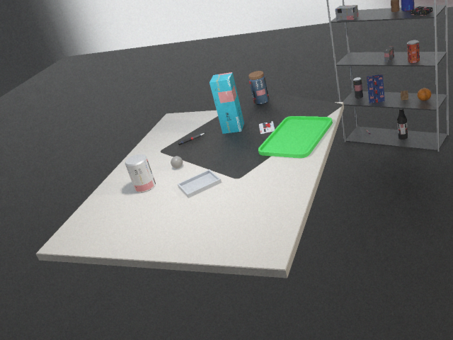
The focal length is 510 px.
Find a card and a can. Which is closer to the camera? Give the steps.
Card: pixel (266, 127), depth: about 189.7 cm
Can: pixel (140, 173), depth: about 165.6 cm
Compare the depths: 165.6 < 189.7
Closer: can
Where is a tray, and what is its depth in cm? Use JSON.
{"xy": [296, 137], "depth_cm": 177.6}
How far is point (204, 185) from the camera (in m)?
1.64
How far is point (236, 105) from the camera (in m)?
1.88
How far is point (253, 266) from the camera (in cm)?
125.4
